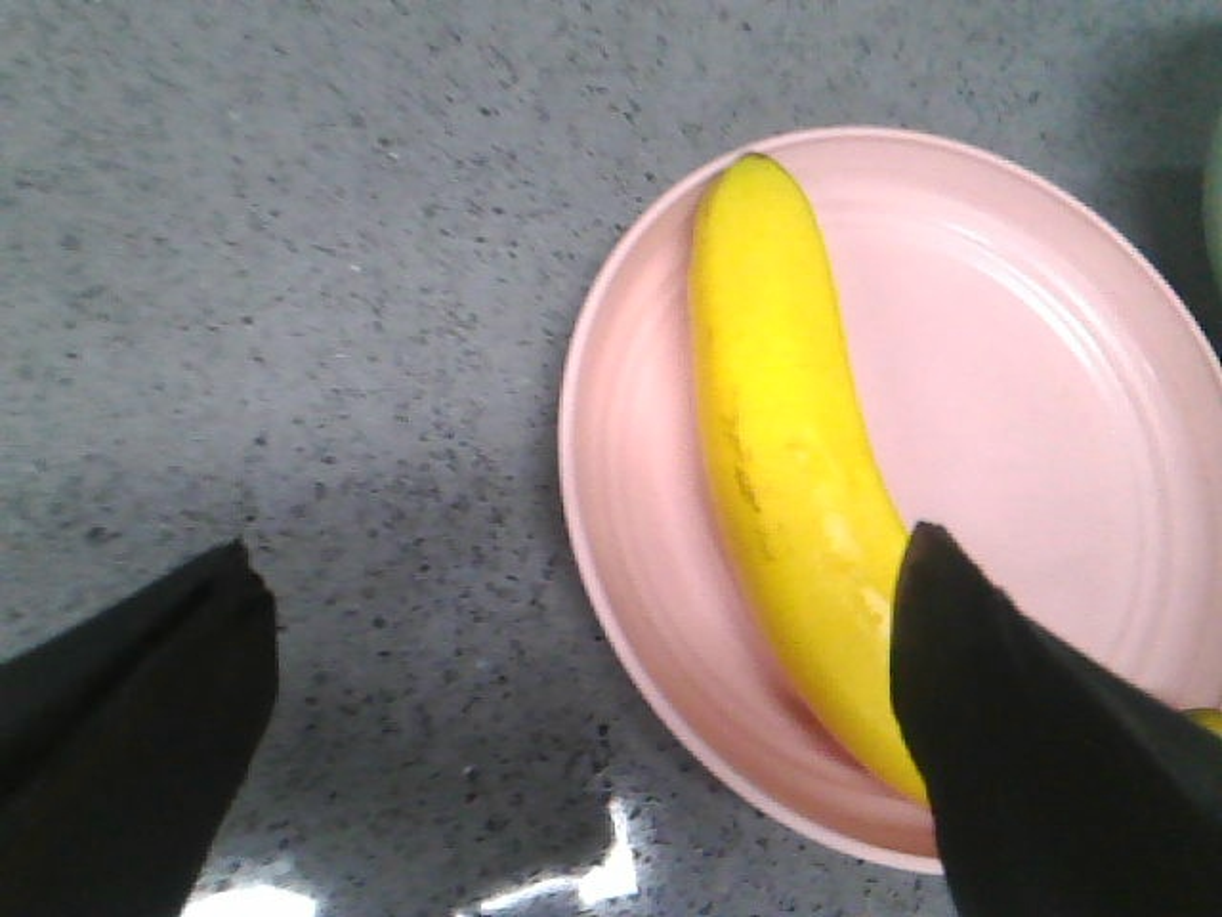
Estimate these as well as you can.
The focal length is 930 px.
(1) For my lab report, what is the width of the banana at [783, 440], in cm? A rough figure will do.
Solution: Around 4 cm across.
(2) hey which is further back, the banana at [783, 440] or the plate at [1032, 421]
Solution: The plate lies farther out.
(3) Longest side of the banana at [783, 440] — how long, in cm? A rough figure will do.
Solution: Somewhere around 15 cm.
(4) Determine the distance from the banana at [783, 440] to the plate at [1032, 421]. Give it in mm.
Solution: Just about 102 mm.
